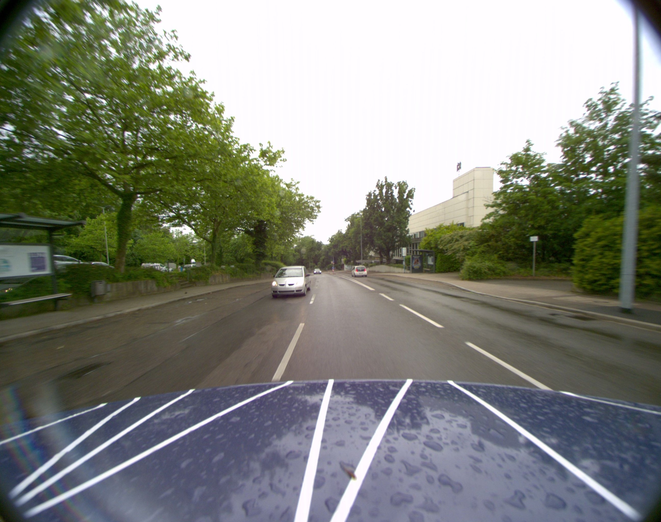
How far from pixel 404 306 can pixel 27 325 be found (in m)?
11.4

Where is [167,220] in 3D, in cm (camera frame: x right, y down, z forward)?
(-1346, -353, 1901)

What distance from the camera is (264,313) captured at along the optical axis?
26.8ft

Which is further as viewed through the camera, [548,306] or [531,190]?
[531,190]

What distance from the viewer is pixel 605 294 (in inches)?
329

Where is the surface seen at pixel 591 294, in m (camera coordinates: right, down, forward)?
(9.82, 1.16, 8.77)

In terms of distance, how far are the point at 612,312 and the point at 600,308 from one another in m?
0.74

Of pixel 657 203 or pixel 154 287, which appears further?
pixel 154 287

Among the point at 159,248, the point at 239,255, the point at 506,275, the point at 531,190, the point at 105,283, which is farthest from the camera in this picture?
the point at 239,255

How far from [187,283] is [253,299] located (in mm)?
6957

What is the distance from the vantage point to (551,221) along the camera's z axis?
15069 millimetres

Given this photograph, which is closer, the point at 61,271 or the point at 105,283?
the point at 61,271

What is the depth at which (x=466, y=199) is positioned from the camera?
34.4 meters

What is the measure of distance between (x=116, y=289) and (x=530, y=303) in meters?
16.8

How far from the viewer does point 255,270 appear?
25921 mm

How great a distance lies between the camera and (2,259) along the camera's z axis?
6.47 meters

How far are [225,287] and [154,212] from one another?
25.1 feet

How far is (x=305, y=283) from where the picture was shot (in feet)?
38.4

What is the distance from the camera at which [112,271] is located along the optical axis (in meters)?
10.6

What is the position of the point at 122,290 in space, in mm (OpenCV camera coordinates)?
(-9460, 1228, 10508)

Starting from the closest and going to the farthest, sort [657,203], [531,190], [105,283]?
[657,203], [105,283], [531,190]

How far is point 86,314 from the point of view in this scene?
7910 mm

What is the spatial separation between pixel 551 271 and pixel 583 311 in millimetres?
11896
